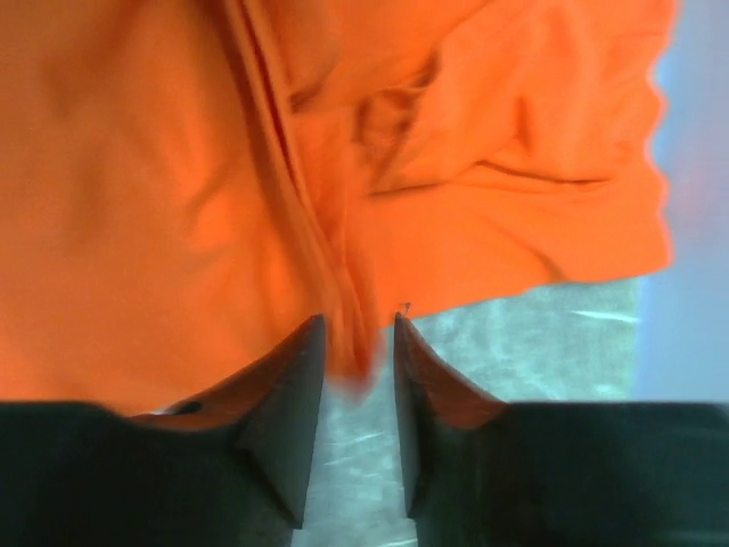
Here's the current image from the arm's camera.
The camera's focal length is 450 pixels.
The straight-line distance between the gripper tips and the shirt near (137, 171) is 10.2 cm.
